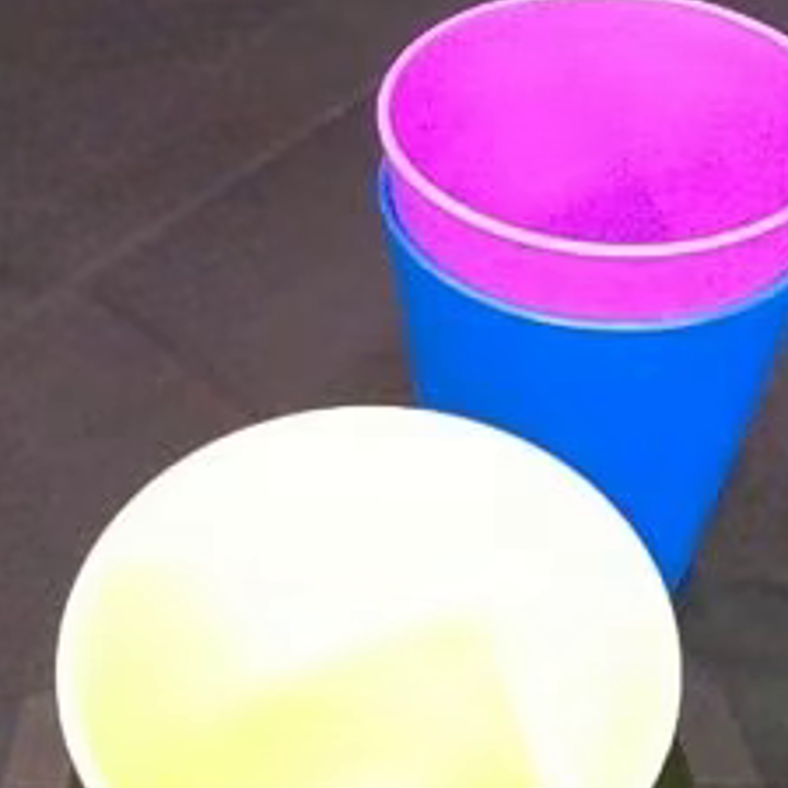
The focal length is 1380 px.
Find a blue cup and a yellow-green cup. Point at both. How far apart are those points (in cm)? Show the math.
Blue cup: at (646, 408), depth ~ 18.9 cm
Yellow-green cup: at (376, 656), depth ~ 17.7 cm
Offset in the image plane ~ 4.9 cm
Depth offset = 18.9 - 17.7 = 1.2 cm
Total distance = sqrt(offset in the image plane**2 + depth offset**2) = sqrt(4.9**2 + 1.2**2) = 5.0 cm
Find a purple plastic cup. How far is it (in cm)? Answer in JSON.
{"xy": [607, 155], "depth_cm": 22.8}
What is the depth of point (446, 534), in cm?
16.9
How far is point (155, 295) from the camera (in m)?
0.309
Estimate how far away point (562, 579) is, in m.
0.162
